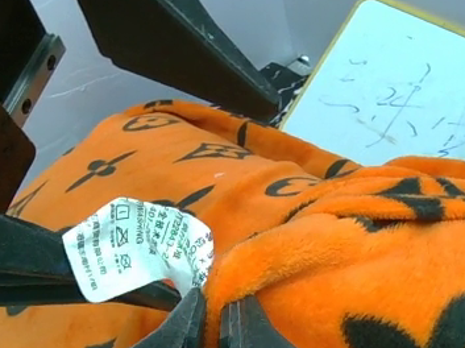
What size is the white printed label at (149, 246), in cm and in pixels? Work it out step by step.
Real size ~ 4.0 cm
Opposite edges: (67, 254), (212, 240)
Apparent size = sqrt((212 - 67)**2 + (254 - 240)**2) = 146 px
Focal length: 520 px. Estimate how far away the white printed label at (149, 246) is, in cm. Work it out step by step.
Distance from the camera = focal length * real size / apparent size = 520 * 4.0 / 146 = 14.2 cm
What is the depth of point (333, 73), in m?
0.648
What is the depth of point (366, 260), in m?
0.179
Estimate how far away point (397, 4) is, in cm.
61.0
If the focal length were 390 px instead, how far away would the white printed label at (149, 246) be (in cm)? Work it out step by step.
Distance from the camera = focal length * real size / apparent size = 390 * 4.0 / 146 = 10.7 cm
